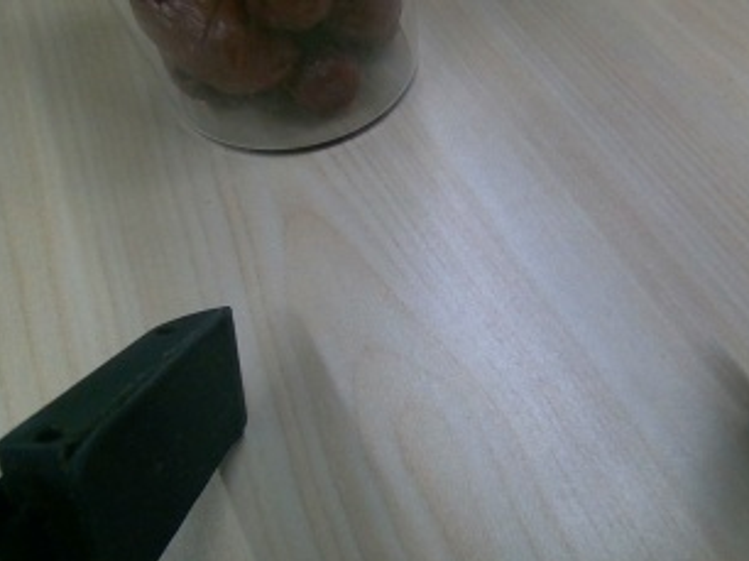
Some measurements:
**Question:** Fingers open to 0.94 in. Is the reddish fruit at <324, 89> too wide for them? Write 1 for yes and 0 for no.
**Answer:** 0

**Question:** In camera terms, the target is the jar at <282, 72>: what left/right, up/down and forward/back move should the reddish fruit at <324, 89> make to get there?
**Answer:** Left 0.3 in, up 0.0 in, back 0.3 in.

